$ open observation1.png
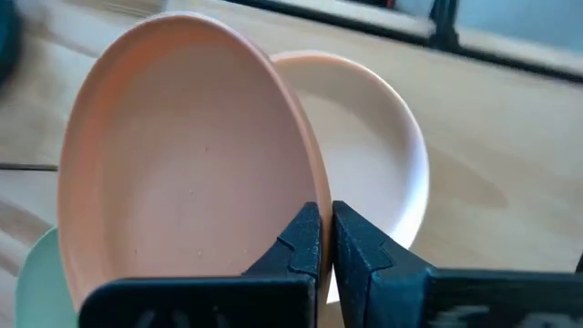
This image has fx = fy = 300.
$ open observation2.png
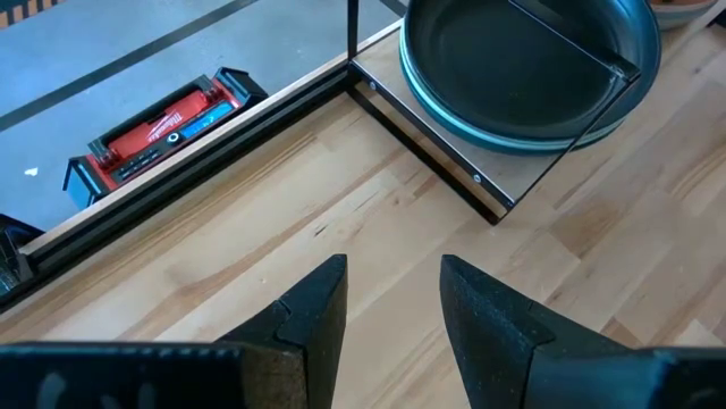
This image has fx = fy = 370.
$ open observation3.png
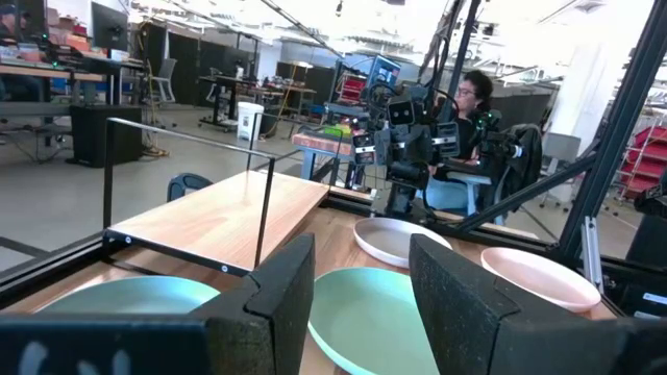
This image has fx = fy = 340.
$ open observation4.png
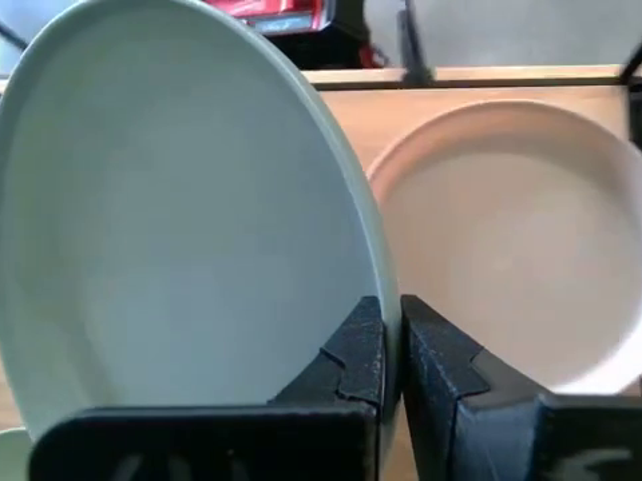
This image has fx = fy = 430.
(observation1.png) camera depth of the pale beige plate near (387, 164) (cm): 23.3
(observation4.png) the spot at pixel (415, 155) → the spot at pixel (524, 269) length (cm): 10.0
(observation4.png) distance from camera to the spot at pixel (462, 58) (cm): 128.9
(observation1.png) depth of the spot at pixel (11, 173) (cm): 40.8
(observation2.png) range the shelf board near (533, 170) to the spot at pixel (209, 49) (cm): 170.4
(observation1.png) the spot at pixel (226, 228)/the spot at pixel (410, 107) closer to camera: spot at pixel (226, 228)
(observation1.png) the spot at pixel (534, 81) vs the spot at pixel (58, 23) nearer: spot at pixel (534, 81)
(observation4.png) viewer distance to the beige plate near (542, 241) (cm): 25.6
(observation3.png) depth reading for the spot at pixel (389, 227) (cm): 71.7
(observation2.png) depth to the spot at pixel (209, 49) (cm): 162.4
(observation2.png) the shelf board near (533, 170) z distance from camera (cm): 29.9
